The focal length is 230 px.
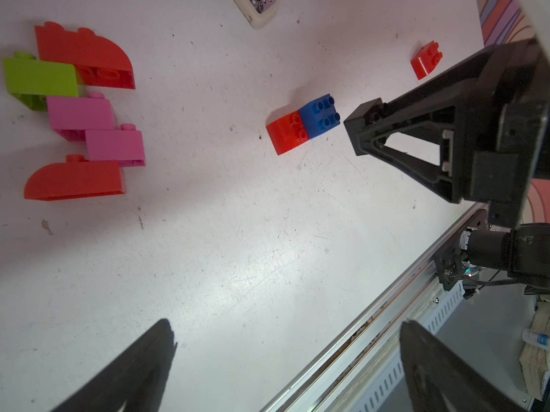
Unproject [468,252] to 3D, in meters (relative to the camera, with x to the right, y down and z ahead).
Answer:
(0.347, 0.078, 0.402)

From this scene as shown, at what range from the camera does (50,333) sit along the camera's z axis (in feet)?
0.548

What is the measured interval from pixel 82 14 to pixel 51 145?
0.095m

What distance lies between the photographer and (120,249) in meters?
0.186

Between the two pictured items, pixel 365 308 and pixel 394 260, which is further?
pixel 394 260

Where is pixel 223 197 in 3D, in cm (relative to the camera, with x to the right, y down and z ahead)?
(-4.9, -0.7, 22.3)

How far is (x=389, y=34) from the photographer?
1.105 feet

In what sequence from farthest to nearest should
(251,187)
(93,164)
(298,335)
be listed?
(298,335) > (251,187) > (93,164)

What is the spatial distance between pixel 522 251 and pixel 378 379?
0.277m

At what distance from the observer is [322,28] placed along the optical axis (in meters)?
0.278

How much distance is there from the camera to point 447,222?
1.347 feet

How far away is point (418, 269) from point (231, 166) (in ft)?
1.108

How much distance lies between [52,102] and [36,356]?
0.520ft

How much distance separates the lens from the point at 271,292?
0.246 m

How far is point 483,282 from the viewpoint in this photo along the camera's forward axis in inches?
16.67

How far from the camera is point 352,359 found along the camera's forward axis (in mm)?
300

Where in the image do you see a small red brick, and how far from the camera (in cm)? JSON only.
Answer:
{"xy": [426, 59], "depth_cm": 35.6}

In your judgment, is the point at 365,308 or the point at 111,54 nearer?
the point at 111,54
